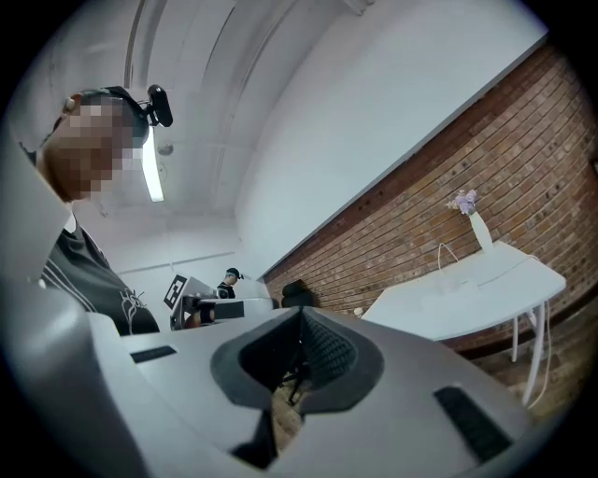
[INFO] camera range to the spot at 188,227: 2.60 m.
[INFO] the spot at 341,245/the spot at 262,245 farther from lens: The spot at 262,245.
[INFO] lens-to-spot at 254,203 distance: 2.25 m.
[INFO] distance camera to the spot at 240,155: 2.08 m.
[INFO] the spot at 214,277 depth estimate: 2.44 m.
